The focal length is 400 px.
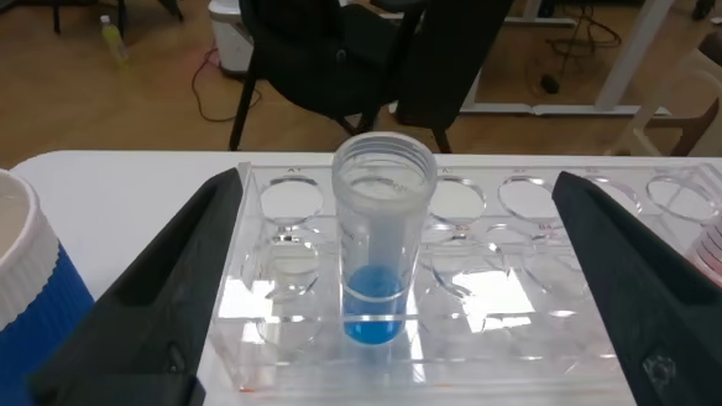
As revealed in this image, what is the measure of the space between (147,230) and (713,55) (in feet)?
4.67

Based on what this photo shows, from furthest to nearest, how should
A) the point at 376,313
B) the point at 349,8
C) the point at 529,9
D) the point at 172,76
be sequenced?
the point at 529,9
the point at 172,76
the point at 349,8
the point at 376,313

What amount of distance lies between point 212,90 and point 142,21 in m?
0.89

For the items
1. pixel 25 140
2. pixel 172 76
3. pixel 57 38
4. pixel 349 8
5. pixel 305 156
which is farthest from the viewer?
pixel 57 38

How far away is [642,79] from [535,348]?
7.243ft

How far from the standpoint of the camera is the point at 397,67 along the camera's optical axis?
31.27 inches

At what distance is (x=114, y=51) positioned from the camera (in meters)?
1.77

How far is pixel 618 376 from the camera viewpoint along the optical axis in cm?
18.8

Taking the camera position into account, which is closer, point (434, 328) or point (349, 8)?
point (434, 328)

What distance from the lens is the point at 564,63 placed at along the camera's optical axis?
1965mm

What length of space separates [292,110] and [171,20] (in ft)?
3.80

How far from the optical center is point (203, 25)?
2149 mm

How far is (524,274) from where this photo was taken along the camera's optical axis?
21.9 centimetres

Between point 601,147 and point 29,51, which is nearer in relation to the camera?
point 601,147

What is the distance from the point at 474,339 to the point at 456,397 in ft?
0.10

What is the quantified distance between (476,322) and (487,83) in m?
1.79

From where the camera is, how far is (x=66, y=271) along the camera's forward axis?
161 millimetres

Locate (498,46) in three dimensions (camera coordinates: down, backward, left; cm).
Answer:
(-82.0, -206.7, -72.4)

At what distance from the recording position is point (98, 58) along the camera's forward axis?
186.9cm

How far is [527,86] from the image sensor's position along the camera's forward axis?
1801mm

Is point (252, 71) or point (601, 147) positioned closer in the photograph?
point (252, 71)

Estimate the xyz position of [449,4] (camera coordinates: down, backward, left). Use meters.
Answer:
(-0.350, -0.695, -0.156)

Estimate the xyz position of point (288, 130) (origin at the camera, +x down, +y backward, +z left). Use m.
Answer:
(-0.273, -1.511, 0.272)
